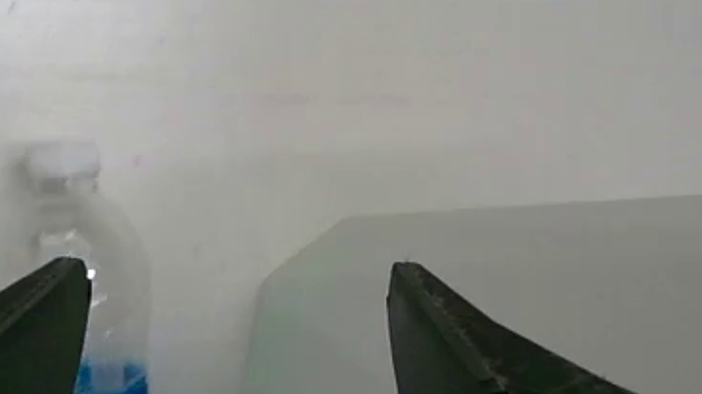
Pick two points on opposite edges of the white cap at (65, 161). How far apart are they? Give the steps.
True size ≈ 3.5 cm
Edges: (25, 161), (100, 161)
Size in the image = 100 − 25 = 75 px
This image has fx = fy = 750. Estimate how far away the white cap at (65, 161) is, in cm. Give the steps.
Distance = focal length × true size / size in the image = 750 × 3.5 / 75 = 35.0 cm
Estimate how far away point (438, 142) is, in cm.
45.0
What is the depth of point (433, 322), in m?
0.110
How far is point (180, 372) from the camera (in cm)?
39.0
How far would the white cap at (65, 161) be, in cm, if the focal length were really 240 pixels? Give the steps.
Distance = focal length × true size / size in the image = 240 × 3.5 / 75 = 11.2 cm
